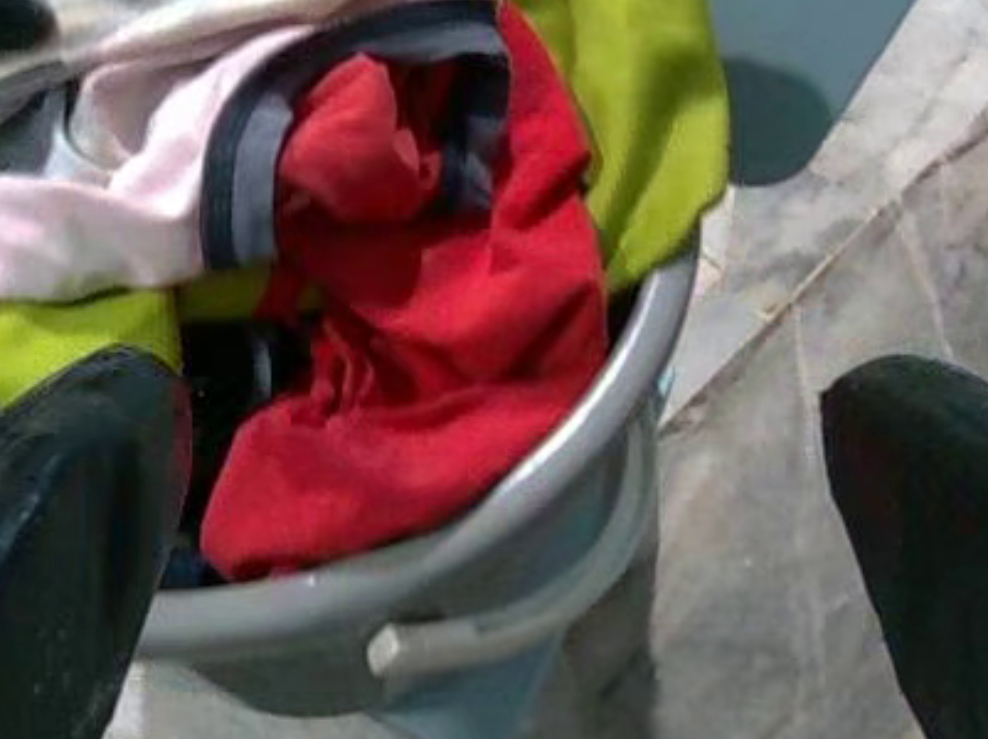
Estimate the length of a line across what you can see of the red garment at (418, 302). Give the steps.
Physical span ≈ 9.1 cm
Edge pixels: (308, 279), (604, 342)
Span in the image = √((604 - 308)² + (342 - 279)²) = 303 px
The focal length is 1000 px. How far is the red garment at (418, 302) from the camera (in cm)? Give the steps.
Distance from the camera = focal length × physical span / span in the image = 1000 × 9.1 / 303 = 30.0 cm
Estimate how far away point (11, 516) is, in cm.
6.7
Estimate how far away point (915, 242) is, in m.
1.057
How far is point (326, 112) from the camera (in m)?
0.285
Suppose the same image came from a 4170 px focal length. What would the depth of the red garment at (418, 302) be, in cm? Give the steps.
Distance from the camera = focal length × physical span / span in the image = 4170 × 9.1 / 303 = 125.2 cm
